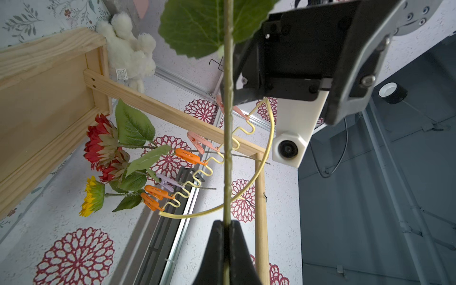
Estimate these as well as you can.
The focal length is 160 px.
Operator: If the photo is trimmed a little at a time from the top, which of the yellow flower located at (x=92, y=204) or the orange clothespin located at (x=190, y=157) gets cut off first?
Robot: the orange clothespin
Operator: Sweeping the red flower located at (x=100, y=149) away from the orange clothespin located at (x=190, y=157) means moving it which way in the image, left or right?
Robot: left
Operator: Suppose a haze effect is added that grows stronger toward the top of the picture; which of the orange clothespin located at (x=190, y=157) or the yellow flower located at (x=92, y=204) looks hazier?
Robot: the orange clothespin
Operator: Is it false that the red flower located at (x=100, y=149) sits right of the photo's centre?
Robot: yes
